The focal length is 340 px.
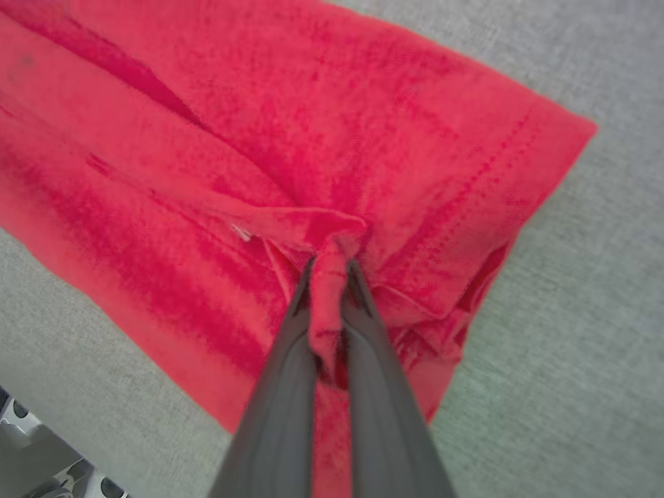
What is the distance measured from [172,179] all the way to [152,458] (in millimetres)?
109

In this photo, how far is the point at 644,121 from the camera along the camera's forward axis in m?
0.10

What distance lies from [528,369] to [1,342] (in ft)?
0.69

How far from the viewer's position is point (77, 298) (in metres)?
0.13

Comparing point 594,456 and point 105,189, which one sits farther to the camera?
point 105,189

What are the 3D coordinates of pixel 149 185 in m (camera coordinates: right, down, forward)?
(-0.063, -0.022, 0.115)

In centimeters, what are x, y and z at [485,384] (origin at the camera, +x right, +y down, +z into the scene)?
(4.7, 4.2, 10.5)

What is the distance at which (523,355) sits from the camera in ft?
0.34

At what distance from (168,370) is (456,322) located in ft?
0.33

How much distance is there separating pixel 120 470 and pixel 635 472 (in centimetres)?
18.5

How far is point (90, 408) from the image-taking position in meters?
0.14

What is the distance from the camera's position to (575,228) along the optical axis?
0.10 meters

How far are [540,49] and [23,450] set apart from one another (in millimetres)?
477

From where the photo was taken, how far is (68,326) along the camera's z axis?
0.13m

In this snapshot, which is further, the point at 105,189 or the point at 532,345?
the point at 105,189

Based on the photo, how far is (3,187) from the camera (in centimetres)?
12.4

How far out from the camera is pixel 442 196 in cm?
9.8

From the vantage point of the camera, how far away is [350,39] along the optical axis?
0.11 m

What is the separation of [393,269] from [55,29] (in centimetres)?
15.7

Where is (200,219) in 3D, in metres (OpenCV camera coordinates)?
(-0.046, -0.010, 0.116)

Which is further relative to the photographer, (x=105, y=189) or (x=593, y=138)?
(x=105, y=189)
